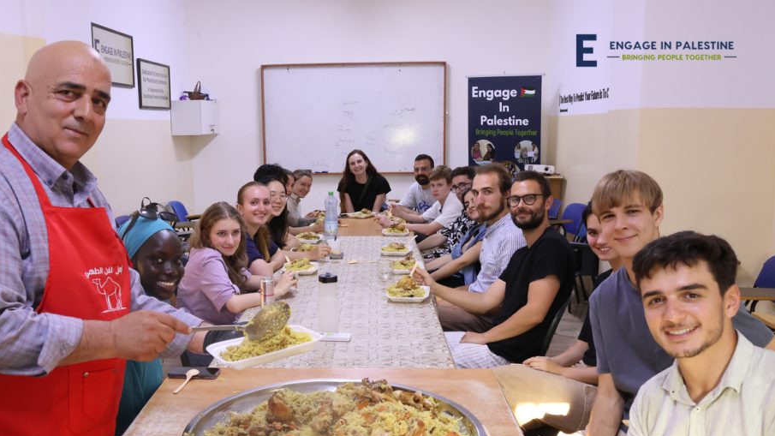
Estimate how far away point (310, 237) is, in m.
5.86
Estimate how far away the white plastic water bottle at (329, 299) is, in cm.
279.1
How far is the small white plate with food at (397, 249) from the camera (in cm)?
494.1
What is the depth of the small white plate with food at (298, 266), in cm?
428.5
